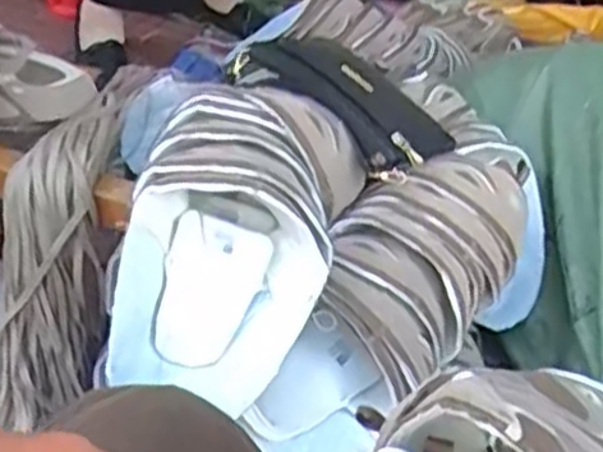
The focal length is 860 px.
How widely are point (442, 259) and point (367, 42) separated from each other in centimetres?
71.0

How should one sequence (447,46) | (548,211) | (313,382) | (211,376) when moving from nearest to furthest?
(211,376) < (313,382) < (548,211) < (447,46)

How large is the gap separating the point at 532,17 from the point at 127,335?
1.406 meters

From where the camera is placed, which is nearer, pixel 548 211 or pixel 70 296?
pixel 70 296

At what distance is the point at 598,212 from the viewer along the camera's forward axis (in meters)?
0.938

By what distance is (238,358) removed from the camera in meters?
0.780

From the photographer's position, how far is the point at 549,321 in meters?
1.013

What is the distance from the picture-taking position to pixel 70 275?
2.791 ft

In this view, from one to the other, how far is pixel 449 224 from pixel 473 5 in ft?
3.145

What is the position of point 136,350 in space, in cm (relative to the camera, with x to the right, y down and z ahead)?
(-14.3, 10.7, 74.2)

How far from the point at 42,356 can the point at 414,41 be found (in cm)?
91.7

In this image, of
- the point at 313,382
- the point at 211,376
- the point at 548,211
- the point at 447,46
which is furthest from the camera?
the point at 447,46

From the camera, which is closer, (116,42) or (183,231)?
(183,231)

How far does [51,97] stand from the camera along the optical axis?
89.4 centimetres

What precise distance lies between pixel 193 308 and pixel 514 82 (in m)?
0.579

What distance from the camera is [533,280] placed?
1018mm

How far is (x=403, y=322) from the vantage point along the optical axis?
0.832 metres

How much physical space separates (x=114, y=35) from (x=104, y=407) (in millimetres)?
1320

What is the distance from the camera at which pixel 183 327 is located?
0.772m

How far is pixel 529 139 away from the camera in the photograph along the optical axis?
108.5 cm

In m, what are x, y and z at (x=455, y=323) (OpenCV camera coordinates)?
(0.156, 0.099, 0.870)

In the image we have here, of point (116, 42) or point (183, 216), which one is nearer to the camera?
point (183, 216)

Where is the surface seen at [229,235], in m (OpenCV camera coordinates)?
(-0.068, 0.009, 0.814)
